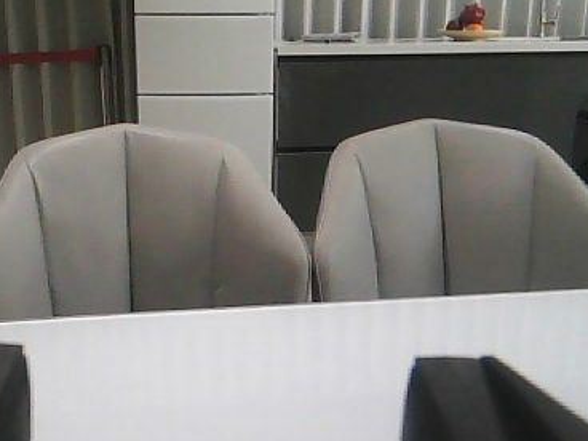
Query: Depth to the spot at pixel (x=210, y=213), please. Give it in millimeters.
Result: ~1164 mm
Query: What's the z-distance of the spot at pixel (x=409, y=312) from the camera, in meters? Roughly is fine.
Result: ~0.92 m
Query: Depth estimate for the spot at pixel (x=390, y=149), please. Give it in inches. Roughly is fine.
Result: ~50 in
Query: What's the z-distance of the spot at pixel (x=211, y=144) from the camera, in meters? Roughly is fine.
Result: ~1.21 m
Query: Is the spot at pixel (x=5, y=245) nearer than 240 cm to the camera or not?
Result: Yes
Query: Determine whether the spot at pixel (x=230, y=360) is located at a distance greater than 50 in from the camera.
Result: No
